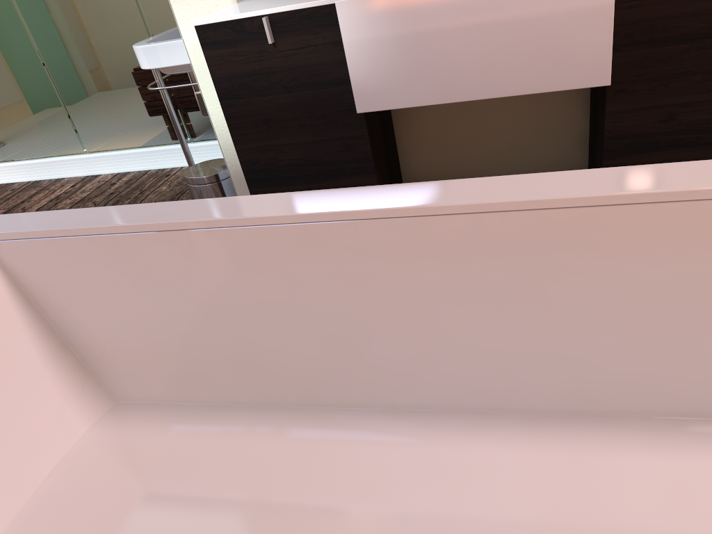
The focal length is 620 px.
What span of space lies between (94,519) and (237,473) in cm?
23

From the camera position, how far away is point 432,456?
96cm

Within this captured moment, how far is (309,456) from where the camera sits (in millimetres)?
1010

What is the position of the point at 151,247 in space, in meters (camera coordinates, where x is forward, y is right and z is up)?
(1.01, -0.33, 0.07)

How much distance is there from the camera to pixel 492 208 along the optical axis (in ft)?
2.74

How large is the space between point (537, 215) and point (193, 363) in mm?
670

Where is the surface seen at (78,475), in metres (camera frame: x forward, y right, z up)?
(1.06, -0.48, -0.32)

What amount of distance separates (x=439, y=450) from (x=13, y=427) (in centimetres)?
72

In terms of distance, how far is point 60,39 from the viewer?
326 cm

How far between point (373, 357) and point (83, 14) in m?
2.98

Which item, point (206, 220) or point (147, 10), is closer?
point (206, 220)

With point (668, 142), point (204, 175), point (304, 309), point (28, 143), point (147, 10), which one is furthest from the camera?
point (28, 143)

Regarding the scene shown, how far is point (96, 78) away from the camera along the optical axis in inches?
132

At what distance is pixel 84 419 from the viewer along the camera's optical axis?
1.17m

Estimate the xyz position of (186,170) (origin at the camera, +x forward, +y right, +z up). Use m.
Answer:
(2.49, -0.68, 0.49)

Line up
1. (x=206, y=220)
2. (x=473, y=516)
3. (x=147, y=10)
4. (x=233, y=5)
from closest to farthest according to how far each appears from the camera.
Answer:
(x=473, y=516)
(x=206, y=220)
(x=233, y=5)
(x=147, y=10)

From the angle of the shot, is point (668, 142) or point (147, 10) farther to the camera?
point (147, 10)

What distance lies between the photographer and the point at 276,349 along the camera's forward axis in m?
1.08

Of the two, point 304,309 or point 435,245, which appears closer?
point 435,245

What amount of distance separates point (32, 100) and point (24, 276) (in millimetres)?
2897

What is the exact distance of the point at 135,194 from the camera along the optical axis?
128 inches

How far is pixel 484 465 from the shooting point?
3.06 feet

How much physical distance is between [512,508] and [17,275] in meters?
0.93
